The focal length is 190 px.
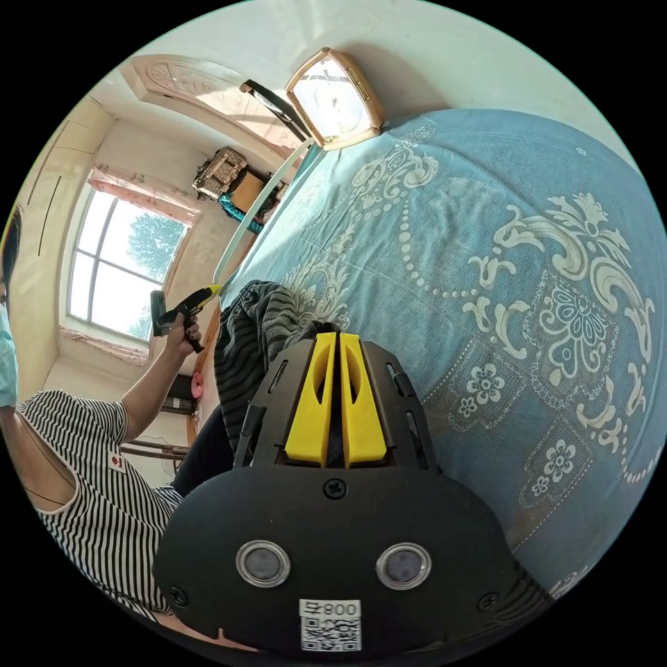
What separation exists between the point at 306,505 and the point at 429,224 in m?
0.326

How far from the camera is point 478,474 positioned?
126 mm

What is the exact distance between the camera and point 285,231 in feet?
1.947

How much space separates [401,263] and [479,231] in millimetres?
119

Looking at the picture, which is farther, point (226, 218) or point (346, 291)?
point (226, 218)

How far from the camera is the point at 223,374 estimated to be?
44.2 cm

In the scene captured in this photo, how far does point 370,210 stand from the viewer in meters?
0.333

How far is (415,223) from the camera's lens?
0.834ft

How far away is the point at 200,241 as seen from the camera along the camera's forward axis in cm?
232.7

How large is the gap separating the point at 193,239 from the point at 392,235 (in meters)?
3.245

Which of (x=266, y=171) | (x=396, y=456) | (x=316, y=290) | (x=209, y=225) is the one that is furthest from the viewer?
(x=209, y=225)

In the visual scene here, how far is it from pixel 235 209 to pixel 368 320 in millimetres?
2503

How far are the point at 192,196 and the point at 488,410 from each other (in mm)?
3407

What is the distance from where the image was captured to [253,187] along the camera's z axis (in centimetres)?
174.3

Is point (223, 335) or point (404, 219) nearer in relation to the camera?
point (404, 219)

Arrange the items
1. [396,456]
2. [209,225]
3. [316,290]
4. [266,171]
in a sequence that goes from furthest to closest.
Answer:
[209,225] > [266,171] > [316,290] > [396,456]

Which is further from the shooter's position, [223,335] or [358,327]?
[223,335]

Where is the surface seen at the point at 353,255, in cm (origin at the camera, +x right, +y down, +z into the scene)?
(3.5, -15.2, 33.1)

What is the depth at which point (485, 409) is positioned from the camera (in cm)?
14.5

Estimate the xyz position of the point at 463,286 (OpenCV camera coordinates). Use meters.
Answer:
(0.150, -0.061, 0.190)

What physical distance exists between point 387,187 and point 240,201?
89.57 inches

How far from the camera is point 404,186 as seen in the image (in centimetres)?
28.6

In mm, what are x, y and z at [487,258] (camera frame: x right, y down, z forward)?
(179, -94, 173)
